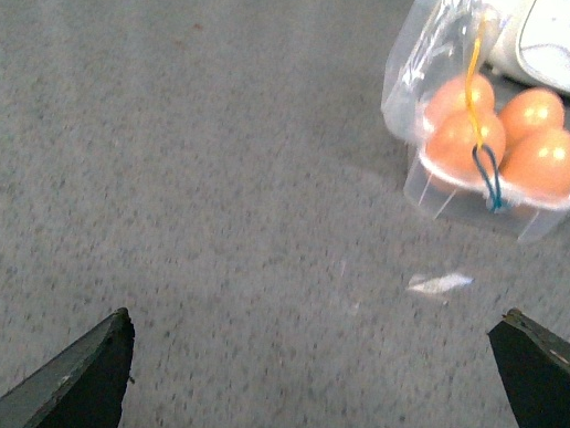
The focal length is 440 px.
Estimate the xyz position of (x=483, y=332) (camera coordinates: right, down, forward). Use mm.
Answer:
(98, 59, 218)

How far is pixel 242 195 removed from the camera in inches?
10.31

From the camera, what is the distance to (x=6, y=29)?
37.0 centimetres

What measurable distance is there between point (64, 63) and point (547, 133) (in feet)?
1.121

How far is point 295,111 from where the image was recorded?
0.343 metres

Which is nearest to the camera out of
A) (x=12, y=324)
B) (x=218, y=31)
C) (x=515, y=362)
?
(x=515, y=362)

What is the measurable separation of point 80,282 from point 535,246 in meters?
0.260

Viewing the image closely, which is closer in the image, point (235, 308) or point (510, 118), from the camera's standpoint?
point (235, 308)

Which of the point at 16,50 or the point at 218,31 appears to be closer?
the point at 16,50

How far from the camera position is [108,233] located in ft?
0.735

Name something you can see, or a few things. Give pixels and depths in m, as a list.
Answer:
- egg (544, 160): 0.250 m
- box (450, 196): 0.263 m

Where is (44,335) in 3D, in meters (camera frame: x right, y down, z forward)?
(-0.101, 0.051, 0.179)

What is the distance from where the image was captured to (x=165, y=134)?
0.295 m

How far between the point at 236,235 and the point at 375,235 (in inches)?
3.14

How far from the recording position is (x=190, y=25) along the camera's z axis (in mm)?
433

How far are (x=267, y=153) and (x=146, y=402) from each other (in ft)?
0.585

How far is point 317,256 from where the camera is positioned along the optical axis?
23.6 cm

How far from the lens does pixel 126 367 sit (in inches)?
3.74
